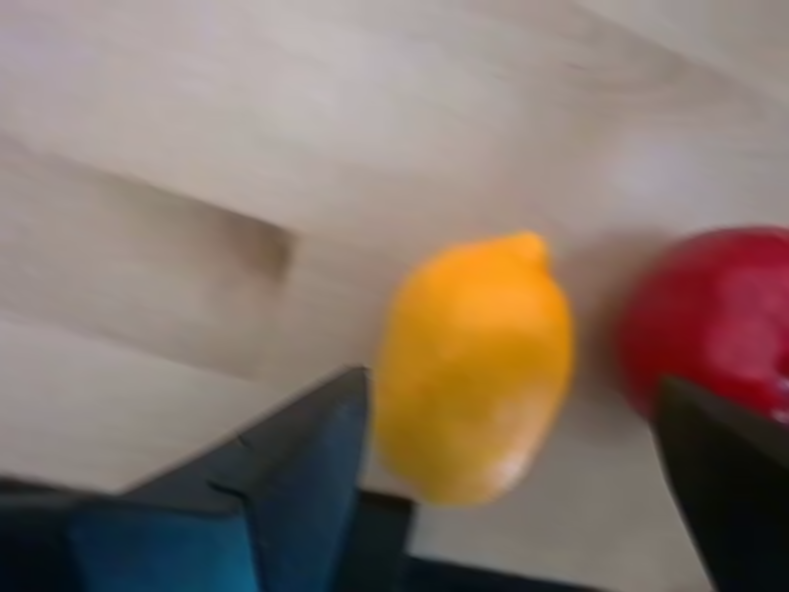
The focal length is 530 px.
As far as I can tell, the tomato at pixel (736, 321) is 0.132 m from the camera.
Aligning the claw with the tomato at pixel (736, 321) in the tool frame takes 0.057 m to the right and 0.004 m up.
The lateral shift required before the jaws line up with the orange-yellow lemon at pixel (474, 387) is 0.009 m to the left.
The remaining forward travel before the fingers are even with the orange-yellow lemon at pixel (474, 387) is 0.018 m.
